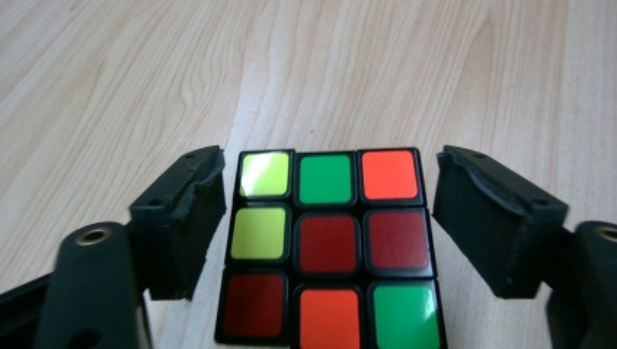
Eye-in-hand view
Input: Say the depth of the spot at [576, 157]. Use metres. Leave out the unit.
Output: 0.142
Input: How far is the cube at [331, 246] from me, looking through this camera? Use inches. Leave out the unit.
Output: 3.1
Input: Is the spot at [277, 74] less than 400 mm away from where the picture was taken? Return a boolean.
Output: true
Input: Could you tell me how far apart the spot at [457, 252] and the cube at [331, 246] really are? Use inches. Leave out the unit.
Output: 3.2
